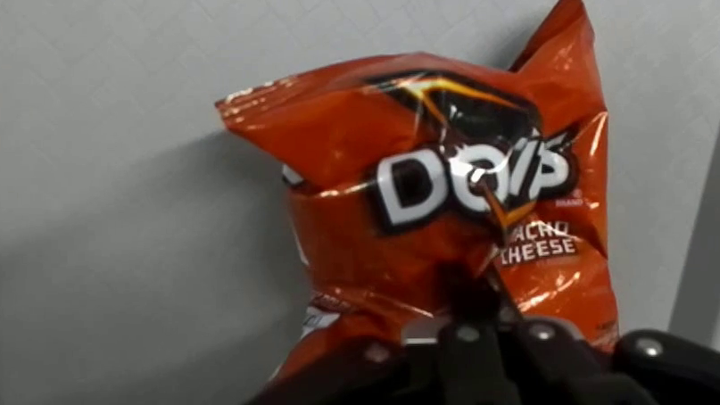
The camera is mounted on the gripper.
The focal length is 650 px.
By my estimate, the surface at (x=404, y=361) is 11.7 centimeters from the camera.
The surface at (x=207, y=316) lies at roughly 22.3 centimeters from the camera.
By my estimate, the surface at (x=381, y=89) is 14.3 centimeters from the camera.
Measured from the camera, the surface at (x=660, y=262) is 25.1 centimeters away.
Of the surface at (x=589, y=189) and the surface at (x=647, y=103), the one sitting further away is the surface at (x=647, y=103).
The surface at (x=333, y=96) sits 14.4 centimeters from the camera.
